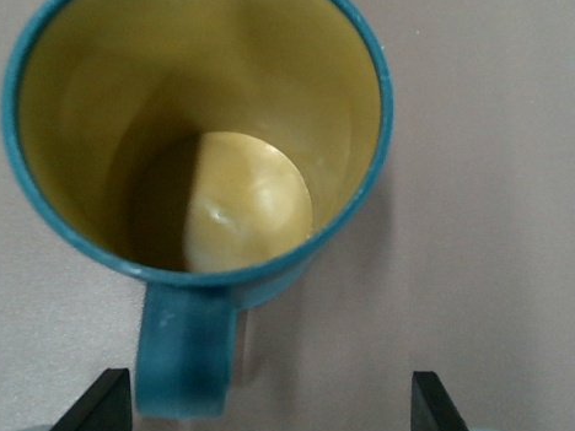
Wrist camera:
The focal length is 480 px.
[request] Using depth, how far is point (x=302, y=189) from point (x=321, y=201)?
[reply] 0.014 m
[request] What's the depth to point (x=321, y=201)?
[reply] 0.179 m
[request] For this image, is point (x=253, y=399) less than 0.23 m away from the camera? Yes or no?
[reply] yes
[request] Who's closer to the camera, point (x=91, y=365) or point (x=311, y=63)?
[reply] point (x=311, y=63)
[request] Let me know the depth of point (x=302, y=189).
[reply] 0.191 m
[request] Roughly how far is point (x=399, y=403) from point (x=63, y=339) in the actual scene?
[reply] 0.121 m
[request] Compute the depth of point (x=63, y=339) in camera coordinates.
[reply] 0.169 m
